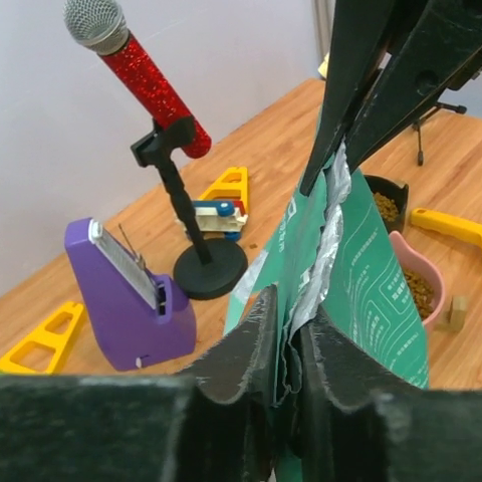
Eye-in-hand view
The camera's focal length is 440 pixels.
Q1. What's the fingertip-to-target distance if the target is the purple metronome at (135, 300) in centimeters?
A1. ~37.4 centimeters.

